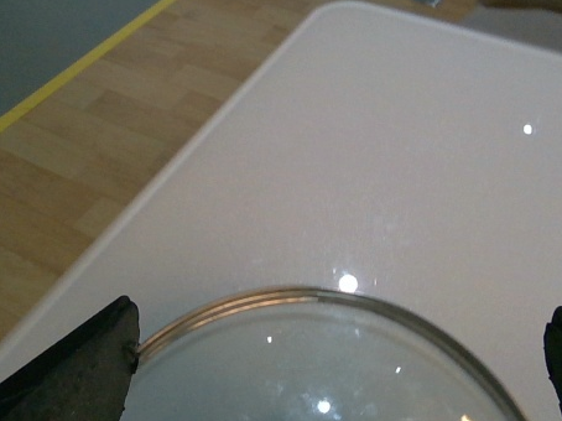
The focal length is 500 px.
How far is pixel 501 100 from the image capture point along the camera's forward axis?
425 millimetres

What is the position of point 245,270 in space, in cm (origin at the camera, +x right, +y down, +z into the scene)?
(-2.2, 3.7, 30.9)

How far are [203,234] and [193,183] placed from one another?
0.159 feet

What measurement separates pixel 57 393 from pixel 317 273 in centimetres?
24.2

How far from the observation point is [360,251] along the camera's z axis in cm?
31.8

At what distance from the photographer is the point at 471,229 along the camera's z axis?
0.33 meters

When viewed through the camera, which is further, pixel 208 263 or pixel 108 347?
pixel 208 263

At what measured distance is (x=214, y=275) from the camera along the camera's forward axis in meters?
0.31

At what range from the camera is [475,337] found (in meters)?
0.28

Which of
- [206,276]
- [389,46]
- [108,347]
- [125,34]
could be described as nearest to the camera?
[108,347]

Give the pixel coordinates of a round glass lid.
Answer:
(321, 406)

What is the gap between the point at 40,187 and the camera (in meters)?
1.33

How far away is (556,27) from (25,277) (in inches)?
51.78

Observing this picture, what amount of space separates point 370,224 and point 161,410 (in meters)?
0.17

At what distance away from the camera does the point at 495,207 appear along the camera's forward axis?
1.130 feet

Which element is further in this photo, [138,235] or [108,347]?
[138,235]

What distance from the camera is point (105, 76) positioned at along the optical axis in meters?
1.66

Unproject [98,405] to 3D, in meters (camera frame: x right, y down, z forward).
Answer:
(-0.031, 0.033, 0.084)
